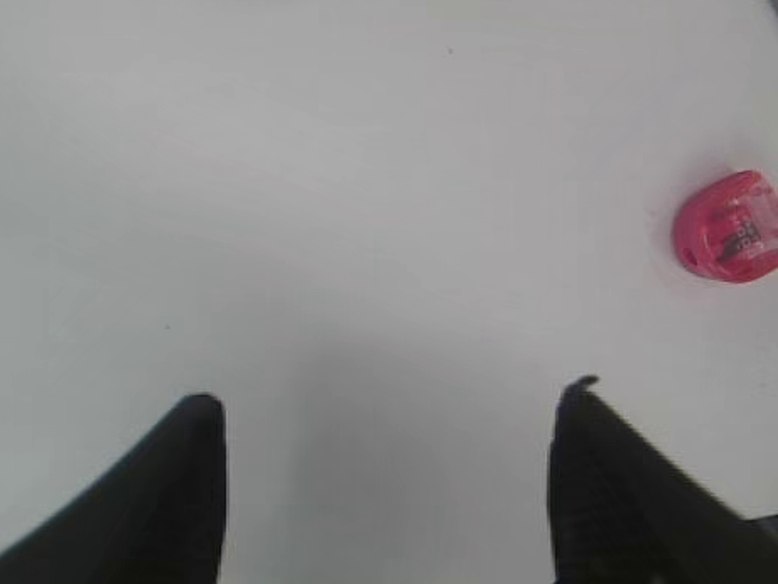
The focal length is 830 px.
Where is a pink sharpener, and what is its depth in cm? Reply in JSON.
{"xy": [734, 225], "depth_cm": 31.0}
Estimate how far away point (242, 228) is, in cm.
29.8
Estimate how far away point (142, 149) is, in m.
0.29
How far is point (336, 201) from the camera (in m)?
0.30
